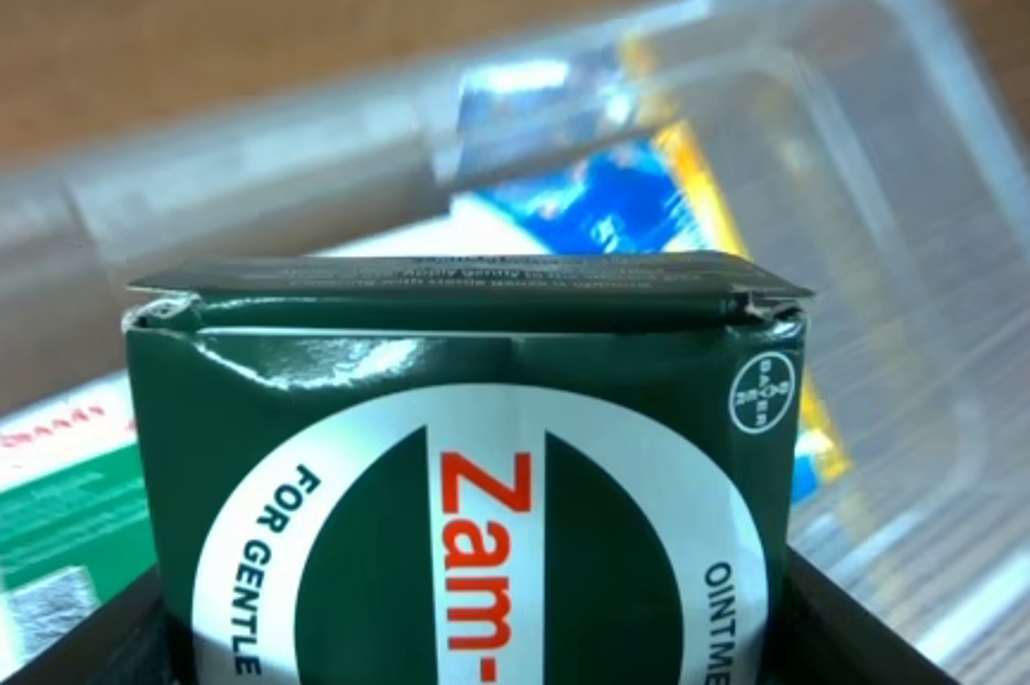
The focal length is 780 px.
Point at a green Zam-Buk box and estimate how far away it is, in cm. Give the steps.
Position in the image: (469, 441)
Edges: (148, 488), (788, 488)
Span in the image = 788 - 148 = 640 px
Actual span ≈ 5.7 cm
Distance from the camera = focal length · actual span / span in the image = 780 · 5.7 / 640 = 6.9 cm
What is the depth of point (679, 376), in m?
0.065
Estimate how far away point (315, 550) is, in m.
0.069
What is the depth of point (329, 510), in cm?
6.8
